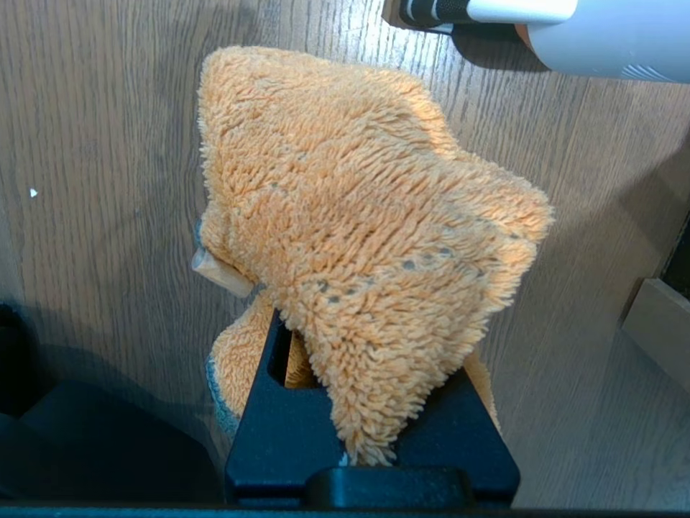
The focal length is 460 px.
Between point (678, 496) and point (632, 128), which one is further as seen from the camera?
point (678, 496)

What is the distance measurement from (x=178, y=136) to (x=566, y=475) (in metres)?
0.569

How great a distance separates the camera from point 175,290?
1.486 feet

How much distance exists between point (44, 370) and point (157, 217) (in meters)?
0.242

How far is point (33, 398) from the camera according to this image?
1.622 ft

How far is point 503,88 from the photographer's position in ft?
1.242

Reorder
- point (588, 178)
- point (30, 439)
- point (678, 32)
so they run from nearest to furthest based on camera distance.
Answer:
1. point (678, 32)
2. point (30, 439)
3. point (588, 178)

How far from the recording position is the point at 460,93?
380 mm

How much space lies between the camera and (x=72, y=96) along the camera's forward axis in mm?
372

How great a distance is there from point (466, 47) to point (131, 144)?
0.289 metres

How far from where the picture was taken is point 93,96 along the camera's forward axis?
37.2 cm

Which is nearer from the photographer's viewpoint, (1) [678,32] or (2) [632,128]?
(1) [678,32]

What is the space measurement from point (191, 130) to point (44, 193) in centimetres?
15.6

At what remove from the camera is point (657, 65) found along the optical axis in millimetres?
217

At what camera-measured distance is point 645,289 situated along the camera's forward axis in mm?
442

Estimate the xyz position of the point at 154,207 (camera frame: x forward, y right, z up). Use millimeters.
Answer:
(415, -176, 48)

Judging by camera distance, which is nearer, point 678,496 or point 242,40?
point 242,40

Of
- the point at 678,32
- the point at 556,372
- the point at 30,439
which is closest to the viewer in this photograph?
the point at 678,32

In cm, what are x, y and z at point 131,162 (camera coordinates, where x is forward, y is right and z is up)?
(39.7, -18.9, 8.6)

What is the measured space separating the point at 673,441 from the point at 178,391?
0.552 metres

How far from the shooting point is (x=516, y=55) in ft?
1.214

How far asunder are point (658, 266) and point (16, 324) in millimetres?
633

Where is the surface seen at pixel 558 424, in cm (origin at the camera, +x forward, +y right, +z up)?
(53.1, 23.6, -18.4)
